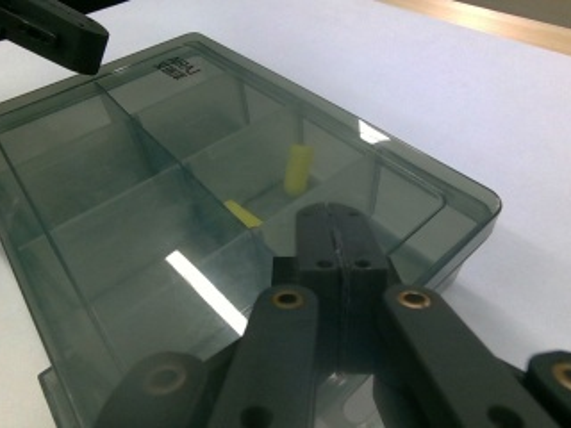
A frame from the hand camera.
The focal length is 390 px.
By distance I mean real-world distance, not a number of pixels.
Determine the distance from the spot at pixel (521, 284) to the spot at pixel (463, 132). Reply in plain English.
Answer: distance from the spot at pixel (521, 284) to the spot at pixel (463, 132) is roughly 4.0in
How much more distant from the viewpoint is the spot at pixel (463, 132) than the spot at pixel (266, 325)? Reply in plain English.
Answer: The spot at pixel (463, 132) sits deeper in the scene than the spot at pixel (266, 325), by 6.3in.
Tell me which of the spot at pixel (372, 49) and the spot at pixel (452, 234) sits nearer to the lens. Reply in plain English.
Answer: Of the two, the spot at pixel (372, 49) and the spot at pixel (452, 234), the one nearest the camera is the spot at pixel (452, 234).
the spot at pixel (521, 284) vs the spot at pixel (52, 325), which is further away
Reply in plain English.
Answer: Of the pair the spot at pixel (521, 284) and the spot at pixel (52, 325), the one farther out is the spot at pixel (521, 284).
